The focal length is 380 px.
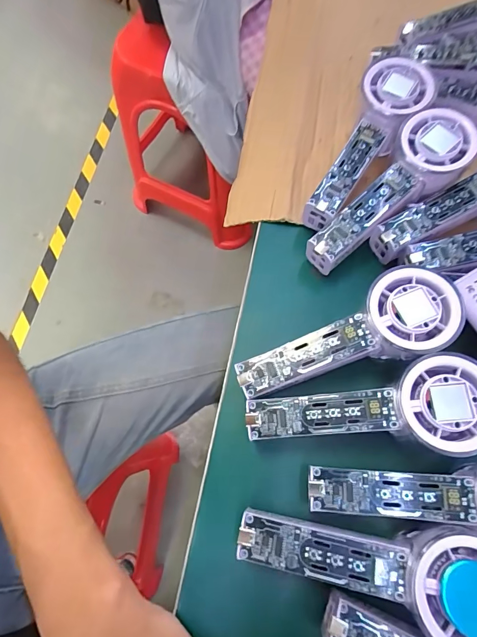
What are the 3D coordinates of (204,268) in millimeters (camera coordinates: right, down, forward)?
(-105, -153, 1162)

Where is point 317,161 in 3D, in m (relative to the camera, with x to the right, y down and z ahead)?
(0.072, -0.142, 0.342)

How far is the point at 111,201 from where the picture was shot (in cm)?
130.3

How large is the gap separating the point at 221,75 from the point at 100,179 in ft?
2.00

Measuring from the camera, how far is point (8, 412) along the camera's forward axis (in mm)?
288

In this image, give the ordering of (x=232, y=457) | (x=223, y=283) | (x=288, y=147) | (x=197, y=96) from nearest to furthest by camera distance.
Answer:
(x=232, y=457) < (x=288, y=147) < (x=197, y=96) < (x=223, y=283)

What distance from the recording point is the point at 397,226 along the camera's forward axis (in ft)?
0.94

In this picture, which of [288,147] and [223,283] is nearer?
[288,147]

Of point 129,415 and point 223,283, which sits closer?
point 129,415

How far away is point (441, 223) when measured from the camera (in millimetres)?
283

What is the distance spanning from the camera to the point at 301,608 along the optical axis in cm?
23.8

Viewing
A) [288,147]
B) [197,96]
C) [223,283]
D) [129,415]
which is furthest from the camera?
[223,283]

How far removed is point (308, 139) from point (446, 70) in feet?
0.42

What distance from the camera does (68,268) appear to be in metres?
1.19

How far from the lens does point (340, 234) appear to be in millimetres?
284

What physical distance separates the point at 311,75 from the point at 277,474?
1.199 ft

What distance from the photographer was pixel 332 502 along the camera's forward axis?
22.3 centimetres

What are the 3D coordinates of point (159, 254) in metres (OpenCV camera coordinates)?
(-0.249, -0.201, 1.185)

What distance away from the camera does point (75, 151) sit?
1.51 m

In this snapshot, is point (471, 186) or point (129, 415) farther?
point (129, 415)

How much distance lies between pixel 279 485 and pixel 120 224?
1.17 metres

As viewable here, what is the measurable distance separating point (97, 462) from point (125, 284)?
0.75m

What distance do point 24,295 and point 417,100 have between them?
4.040 ft
